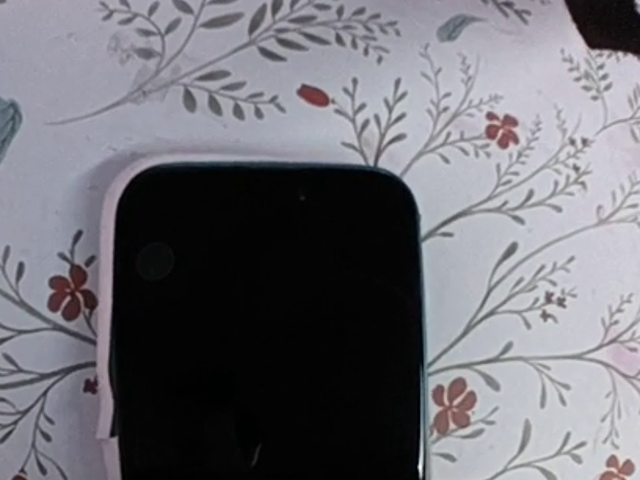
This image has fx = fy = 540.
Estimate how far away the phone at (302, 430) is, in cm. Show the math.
Actual size ≈ 7.0 cm
Opposite edges: (116, 435), (424, 427)
Size in pixels = √((424 - 116)² + (435 - 427)²) = 308 px
Distance from the camera = focal length · actual size / size in pixels = 540 · 7.0 / 308 = 12.3 cm
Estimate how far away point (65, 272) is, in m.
0.120
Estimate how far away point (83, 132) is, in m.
0.124
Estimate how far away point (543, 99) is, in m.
0.163
